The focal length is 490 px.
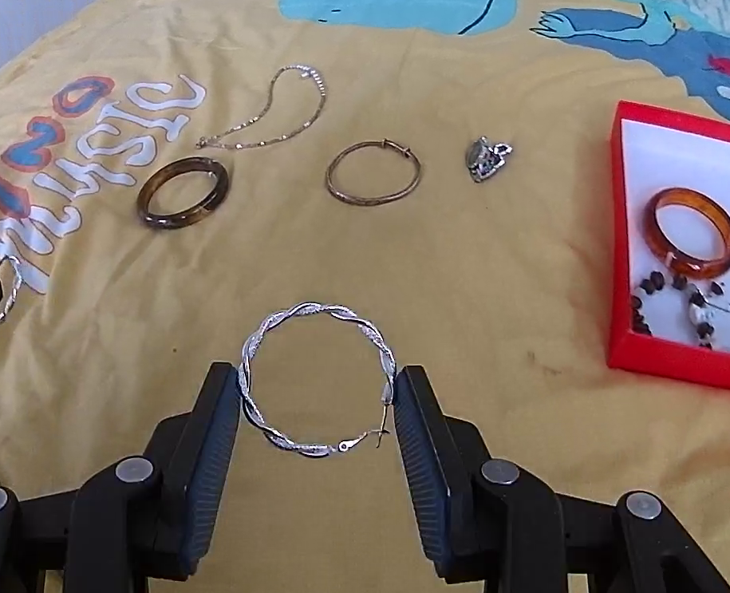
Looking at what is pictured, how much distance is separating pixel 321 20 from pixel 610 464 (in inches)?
21.07

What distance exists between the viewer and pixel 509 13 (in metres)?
0.488

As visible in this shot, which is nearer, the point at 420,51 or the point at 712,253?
the point at 712,253

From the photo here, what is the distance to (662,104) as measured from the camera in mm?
357

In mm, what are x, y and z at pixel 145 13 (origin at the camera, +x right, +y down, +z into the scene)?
(-342, -446, 631)

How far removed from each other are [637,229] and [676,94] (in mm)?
191

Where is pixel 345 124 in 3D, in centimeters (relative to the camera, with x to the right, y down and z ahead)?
(-1.4, -14.2, 39.1)

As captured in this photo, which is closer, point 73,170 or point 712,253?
point 712,253

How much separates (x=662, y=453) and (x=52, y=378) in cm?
35.1

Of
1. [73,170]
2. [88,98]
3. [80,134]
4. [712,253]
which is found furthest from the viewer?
[88,98]

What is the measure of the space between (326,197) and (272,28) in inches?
12.47

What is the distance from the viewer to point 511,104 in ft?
1.257

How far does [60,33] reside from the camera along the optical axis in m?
0.725

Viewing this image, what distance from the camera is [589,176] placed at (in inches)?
12.72

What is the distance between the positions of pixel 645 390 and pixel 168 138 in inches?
16.69

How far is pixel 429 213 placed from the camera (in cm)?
32.4

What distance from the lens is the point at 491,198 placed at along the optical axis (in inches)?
12.82

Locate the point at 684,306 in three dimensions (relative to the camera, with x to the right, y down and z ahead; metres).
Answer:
(0.195, 0.011, 0.255)

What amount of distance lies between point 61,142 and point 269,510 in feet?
1.410

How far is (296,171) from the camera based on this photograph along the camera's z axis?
0.363m

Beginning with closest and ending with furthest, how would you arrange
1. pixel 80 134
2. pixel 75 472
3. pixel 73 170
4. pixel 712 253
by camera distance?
pixel 75 472 < pixel 712 253 < pixel 73 170 < pixel 80 134

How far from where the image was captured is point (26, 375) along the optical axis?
26.3 cm

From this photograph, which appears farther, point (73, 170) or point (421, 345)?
point (73, 170)
